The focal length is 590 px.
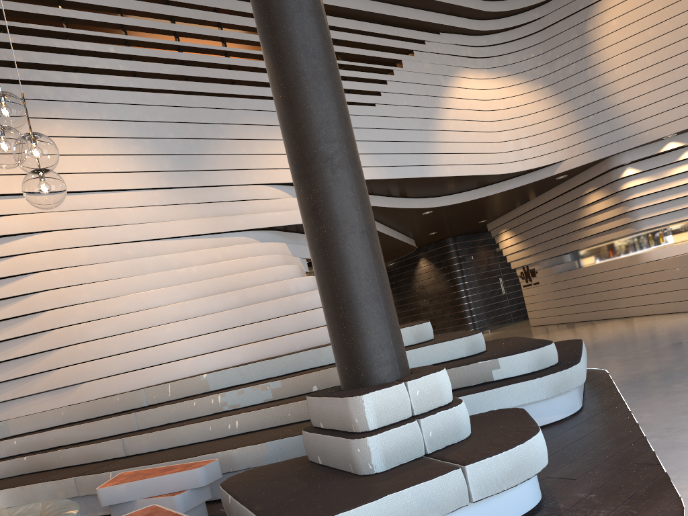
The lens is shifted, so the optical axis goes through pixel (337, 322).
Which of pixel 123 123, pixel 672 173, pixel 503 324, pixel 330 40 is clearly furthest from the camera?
pixel 503 324

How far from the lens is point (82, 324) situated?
17.9 feet

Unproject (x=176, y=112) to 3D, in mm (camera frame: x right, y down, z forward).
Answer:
(-1744, -2273, 6425)

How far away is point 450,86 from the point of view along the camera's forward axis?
9312mm

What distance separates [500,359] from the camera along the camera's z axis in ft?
14.4

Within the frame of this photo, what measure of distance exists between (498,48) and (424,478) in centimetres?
943

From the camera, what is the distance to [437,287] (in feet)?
53.3

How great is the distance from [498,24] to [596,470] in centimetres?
887

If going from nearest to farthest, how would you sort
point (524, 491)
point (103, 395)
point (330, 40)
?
point (524, 491) < point (330, 40) < point (103, 395)

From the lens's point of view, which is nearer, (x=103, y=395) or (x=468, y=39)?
(x=103, y=395)

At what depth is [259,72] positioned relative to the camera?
7164 millimetres

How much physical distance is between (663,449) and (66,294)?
4925 millimetres

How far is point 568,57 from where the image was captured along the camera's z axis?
957cm

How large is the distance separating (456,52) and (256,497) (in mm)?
8815

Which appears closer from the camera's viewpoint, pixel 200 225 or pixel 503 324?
pixel 200 225

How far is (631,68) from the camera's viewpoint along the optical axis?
9044 mm

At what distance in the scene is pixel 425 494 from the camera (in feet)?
7.87

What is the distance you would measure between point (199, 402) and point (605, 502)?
3367 millimetres

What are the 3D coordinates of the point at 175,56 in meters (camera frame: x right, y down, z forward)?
(-1.78, -2.92, 6.52)

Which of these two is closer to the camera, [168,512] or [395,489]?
[395,489]

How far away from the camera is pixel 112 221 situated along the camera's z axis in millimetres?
5844

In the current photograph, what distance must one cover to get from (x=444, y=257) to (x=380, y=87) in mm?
7998

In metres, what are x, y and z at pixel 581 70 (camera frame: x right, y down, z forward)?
(3.91, -4.02, 9.49)
